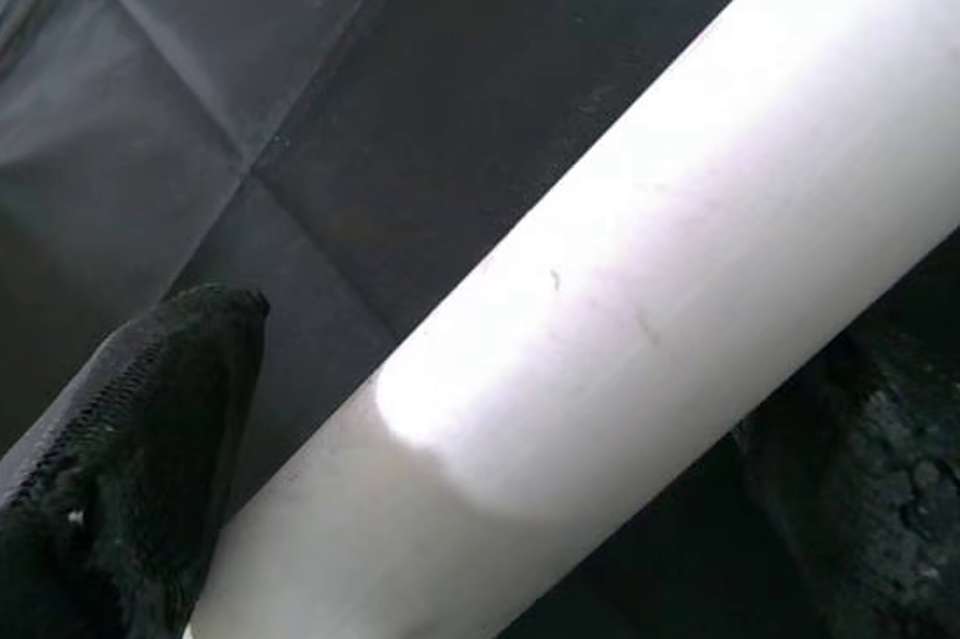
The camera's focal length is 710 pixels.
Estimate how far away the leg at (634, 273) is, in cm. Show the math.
Actual size ≈ 3.1 cm
Edge pixels: (550, 192), (764, 399)
Size in pixels = √((764 - 550)² + (399 - 192)²) = 298 px
Depth = focal length × actual size / size in pixels = 710 × 3.1 / 298 = 7.4 cm
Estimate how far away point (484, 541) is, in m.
0.07
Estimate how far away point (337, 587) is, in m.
0.07
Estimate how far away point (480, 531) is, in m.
0.07
